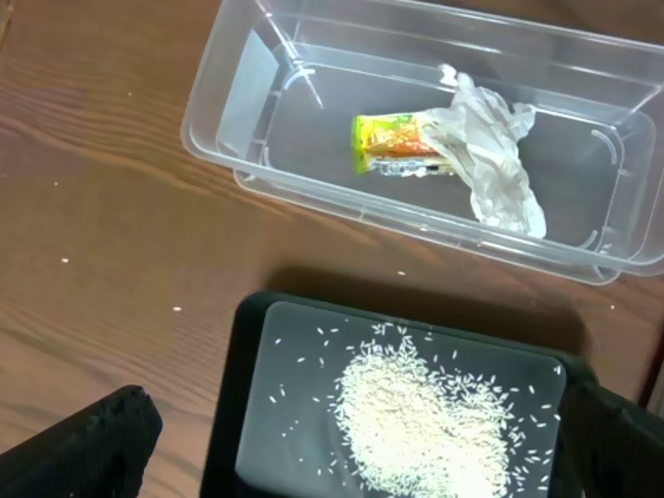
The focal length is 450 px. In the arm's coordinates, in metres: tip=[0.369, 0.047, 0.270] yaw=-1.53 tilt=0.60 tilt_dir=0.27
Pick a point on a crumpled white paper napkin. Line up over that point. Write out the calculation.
Crumpled white paper napkin: at (495, 158)
Where the gripper would land: (404, 333)
Gap right in the image ≈ 0.067 m
Gap up in the image ≈ 0.125 m
Image right, in the arm's axes = (cos(yaw), sin(yaw)) = (cos(-1.53), sin(-1.53)) = (0.041, -0.999)
Image up, in the arm's axes = (-sin(yaw), cos(yaw)) = (0.999, 0.041)
Move = gap right × image right + gap up × image up = 0.067 × (0.041, -0.999) + 0.125 × (0.999, 0.041) = (0.128, -0.062) m
Target = tip + move = (0.369, 0.047) + (0.128, -0.062) = (0.497, -0.015) m
Length of the move = √(0.128² + (-0.062)²) = 0.142 m
Lined up already (within 0.02 m)? 0.142 ≥ 0.02, so no
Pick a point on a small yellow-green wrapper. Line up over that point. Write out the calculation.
Small yellow-green wrapper: at (390, 145)
Where the gripper would land: (404, 333)
Gap right in the image ≈ -0.009 m
Gap up in the image ≈ 0.147 m
Image right, in the arm's axes = (cos(yaw), sin(yaw)) = (cos(-1.53), sin(-1.53)) = (0.041, -0.999)
Image up, in the arm's axes = (-sin(yaw), cos(yaw)) = (0.999, 0.041)
Move = gap right × image right + gap up × image up = -0.009 × (0.041, -0.999) + 0.147 × (0.999, 0.041) = (0.146, 0.015) m
Target = tip + move = (0.369, 0.047) + (0.146, 0.015) = (0.515, 0.062) m
Length of the move = √(0.146² + 0.015²) = 0.147 m
Lined up already (within 0.02 m)? 0.147 ≥ 0.02, so no
